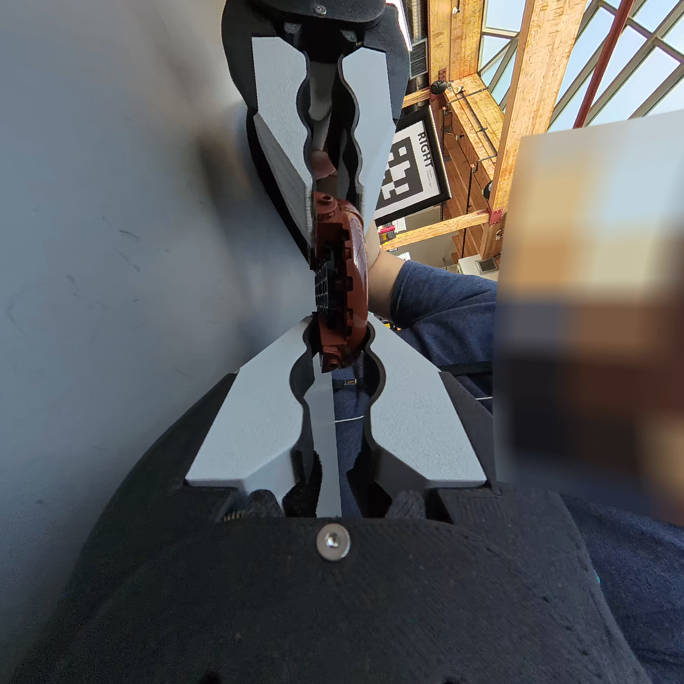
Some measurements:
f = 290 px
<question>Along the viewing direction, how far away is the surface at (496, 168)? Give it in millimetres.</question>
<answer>I'd say 4791 millimetres.</answer>
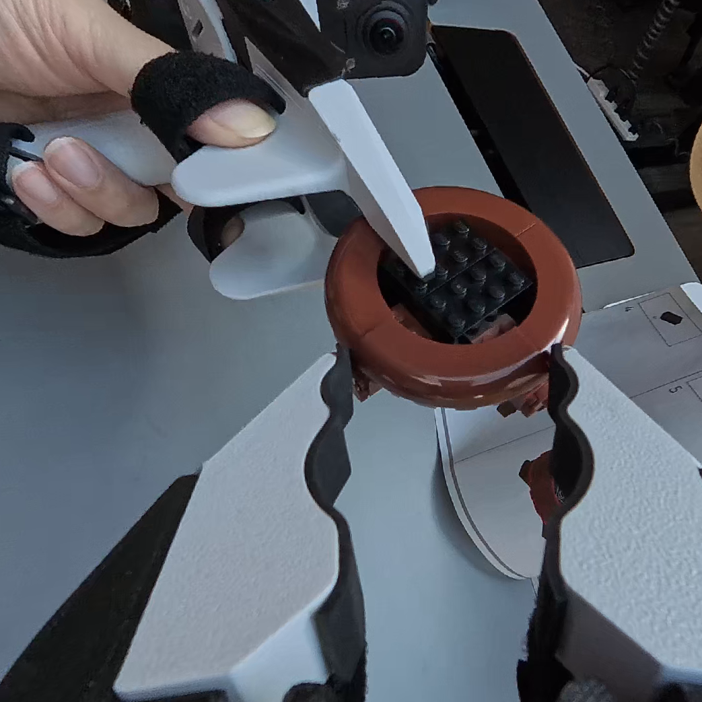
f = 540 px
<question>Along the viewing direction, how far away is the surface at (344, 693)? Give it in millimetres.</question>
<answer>I'd say 252 millimetres.</answer>
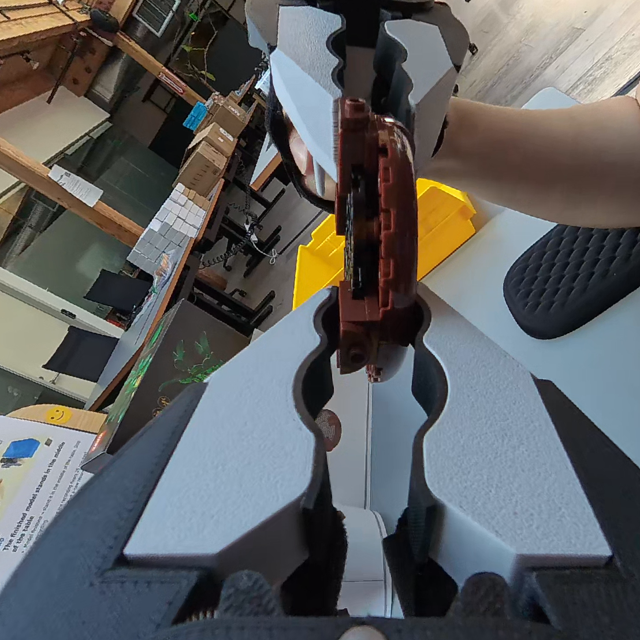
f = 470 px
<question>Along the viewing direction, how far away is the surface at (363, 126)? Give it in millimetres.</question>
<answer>I'd say 114 millimetres.</answer>
